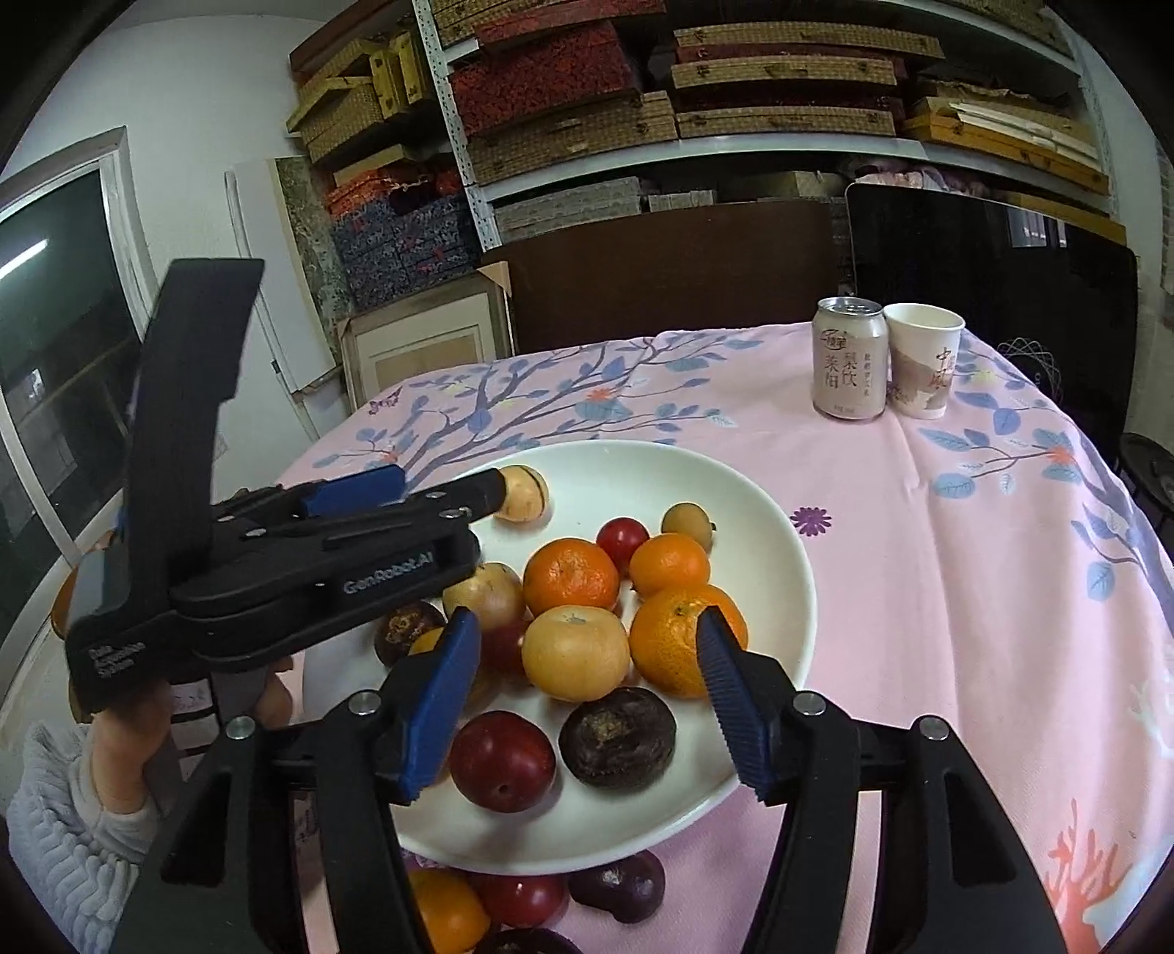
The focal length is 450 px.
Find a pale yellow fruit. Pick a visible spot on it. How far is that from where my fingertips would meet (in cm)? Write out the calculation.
Where the fingertips would meet: pixel (593, 626), depth ≈ 12.9 cm
Pale yellow fruit: pixel (577, 657), depth ≈ 15.3 cm
Forward = object depth - fingertip depth = 15.3 - 12.9 = 2.4 cm
Right of the fingertips ≈ -0.6 cm
Down from the fingertips ≈ 1.9 cm
Straight-line distance = √(forward² + right² + down²) = √(2.4² + (-0.6)² + 1.9²) = 3.1 cm
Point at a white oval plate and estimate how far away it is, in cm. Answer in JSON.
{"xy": [580, 826], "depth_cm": 13.1}
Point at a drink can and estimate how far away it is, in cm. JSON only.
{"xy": [850, 332], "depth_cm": 27.6}
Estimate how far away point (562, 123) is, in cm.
79.8
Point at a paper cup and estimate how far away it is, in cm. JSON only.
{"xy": [923, 332], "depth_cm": 25.3}
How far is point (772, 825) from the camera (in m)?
0.126
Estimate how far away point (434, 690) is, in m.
0.085
